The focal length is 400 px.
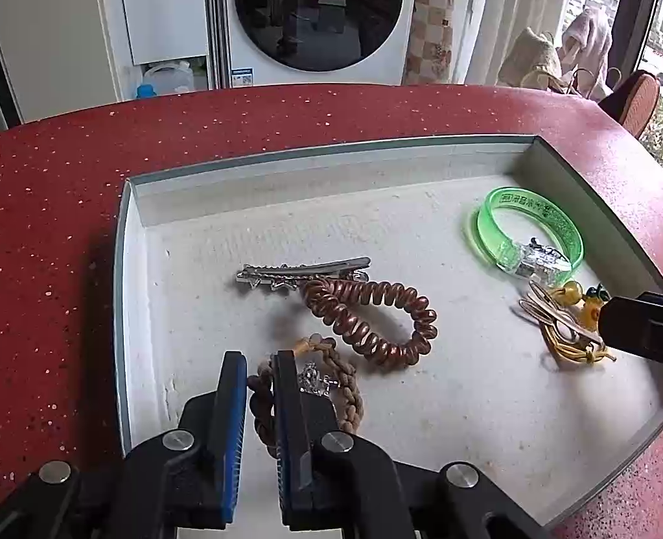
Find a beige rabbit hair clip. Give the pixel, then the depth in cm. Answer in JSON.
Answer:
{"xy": [548, 306], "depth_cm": 19.7}

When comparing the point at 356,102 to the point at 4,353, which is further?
the point at 356,102

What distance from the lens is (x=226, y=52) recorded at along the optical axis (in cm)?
86.0

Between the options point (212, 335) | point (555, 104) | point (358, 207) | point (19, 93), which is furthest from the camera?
point (19, 93)

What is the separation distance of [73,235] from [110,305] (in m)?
0.064

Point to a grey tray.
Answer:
(134,232)

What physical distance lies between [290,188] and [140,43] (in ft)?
3.459

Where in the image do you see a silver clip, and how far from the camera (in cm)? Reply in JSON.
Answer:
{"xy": [302, 271], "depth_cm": 18.9}

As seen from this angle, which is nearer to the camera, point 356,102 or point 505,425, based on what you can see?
point 505,425

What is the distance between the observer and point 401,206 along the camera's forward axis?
0.795 ft

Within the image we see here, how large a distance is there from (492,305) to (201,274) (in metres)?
0.152

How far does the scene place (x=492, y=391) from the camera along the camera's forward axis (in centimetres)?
16.8

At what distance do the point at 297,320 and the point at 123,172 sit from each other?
0.549 feet

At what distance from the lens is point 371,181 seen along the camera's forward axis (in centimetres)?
24.4

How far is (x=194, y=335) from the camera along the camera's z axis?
17.1 centimetres

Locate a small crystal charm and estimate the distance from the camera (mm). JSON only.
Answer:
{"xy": [313, 378], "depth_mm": 155}

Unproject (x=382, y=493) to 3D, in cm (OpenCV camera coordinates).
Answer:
(1.1, 4.2, 6.7)

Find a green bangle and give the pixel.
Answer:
[525, 232]

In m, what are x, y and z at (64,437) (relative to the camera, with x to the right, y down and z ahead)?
(-0.110, 0.074, 0.131)

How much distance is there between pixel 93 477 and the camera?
0.064m

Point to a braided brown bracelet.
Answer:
[345, 388]

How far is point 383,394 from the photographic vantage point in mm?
163

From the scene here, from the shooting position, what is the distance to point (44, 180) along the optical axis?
0.233m
